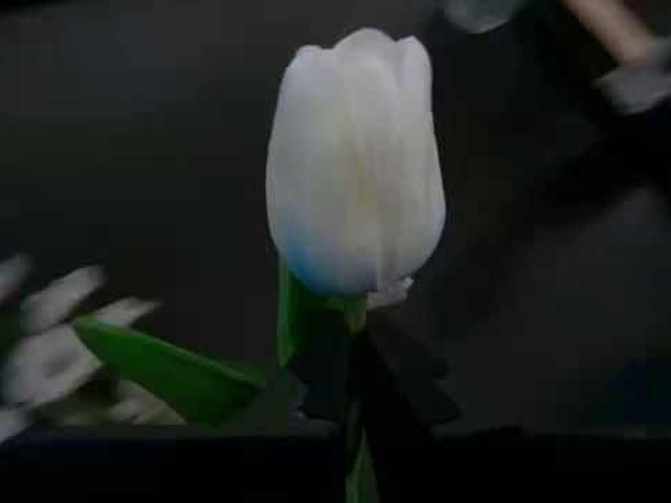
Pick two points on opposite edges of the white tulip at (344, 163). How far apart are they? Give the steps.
Real size ≈ 3.6 cm
Endpoints: (267, 171), (437, 154)
Size in pixels = sqrt((437 - 267)^2 + (171 - 154)^2) = 171 px
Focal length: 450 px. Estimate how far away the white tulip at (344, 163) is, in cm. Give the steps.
Depth = focal length * real size / size in pixels = 450 * 3.6 / 171 = 9.5 cm
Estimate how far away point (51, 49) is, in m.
0.325
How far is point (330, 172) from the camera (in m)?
0.089
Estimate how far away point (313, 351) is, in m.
0.082
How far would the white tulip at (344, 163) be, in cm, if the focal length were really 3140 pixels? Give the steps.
Depth = focal length * real size / size in pixels = 3140 * 3.6 / 171 = 66.1 cm
